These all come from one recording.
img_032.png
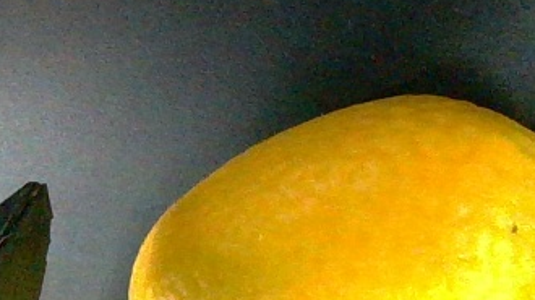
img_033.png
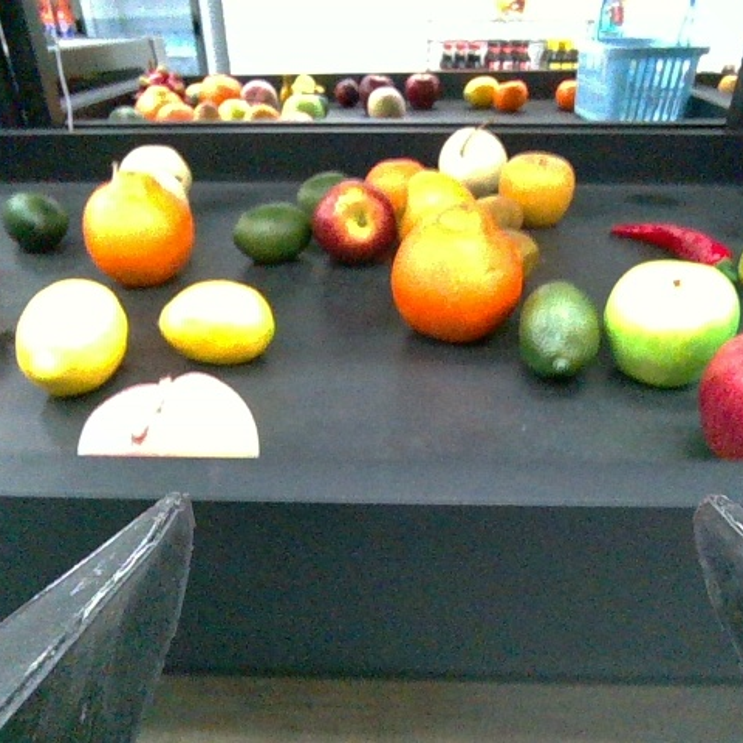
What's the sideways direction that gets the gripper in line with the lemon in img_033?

left

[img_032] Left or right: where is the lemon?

right

